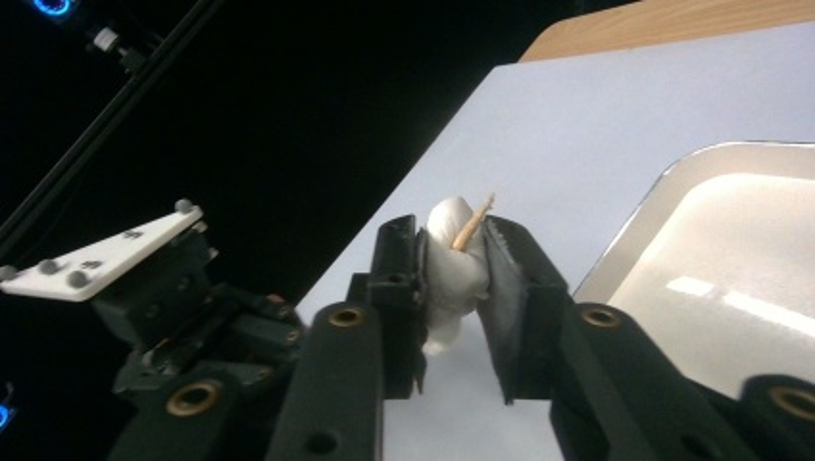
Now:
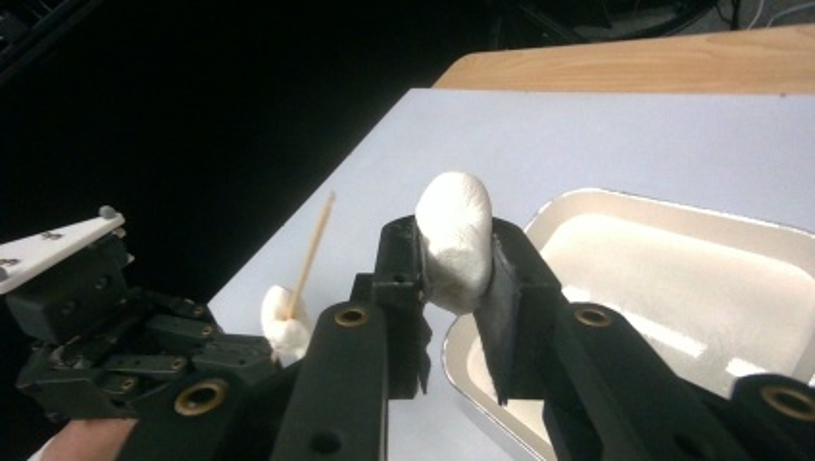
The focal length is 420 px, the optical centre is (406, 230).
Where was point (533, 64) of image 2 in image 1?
[635, 19]
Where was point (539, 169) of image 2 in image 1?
[656, 130]
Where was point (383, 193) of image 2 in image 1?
[473, 175]
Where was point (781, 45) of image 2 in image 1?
out of view
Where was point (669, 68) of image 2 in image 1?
out of view
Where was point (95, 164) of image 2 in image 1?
[202, 174]
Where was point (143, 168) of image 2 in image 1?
[242, 174]
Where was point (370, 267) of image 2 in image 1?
hidden
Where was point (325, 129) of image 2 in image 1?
[406, 124]
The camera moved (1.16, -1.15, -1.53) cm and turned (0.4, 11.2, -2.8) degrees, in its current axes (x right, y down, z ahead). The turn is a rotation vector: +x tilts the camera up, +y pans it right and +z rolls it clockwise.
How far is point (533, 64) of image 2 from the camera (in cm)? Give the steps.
In image 1: (635, 19)
Lens distortion: small
Without the rotation = (635, 19) rotated by (-0.4, -11.2, 2.8) degrees = (546, 48)
Parallax in y = 48 - 64 = -16 px
Pixels from centre = 48 - 230 = -182 px
Depth = (focal length · move down - pixels from centre · move ahead) / parallax = (420 · (-1.15) - (-182) · (-1.53)) / (-16) = (-483 - 278.46) / (-16) = -761.46 / (-16) = 47.6 cm
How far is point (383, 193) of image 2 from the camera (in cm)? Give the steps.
In image 1: (473, 175)
Lens distortion: small
Without the rotation = (473, 175) rotated by (-0.4, -11.2, 2.8) degrees = (393, 180)
Parallax in y = 180 - 193 = -13 px
Pixels from centre = 180 - 230 = -50 px
Depth = (focal length · move down - pixels from centre · move ahead) / parallax = (420 · (-1.15) - (-50) · (-1.53)) / (-13) = (-483 - 76.5) / (-13) = -559.5 / (-13) = 43.0 cm
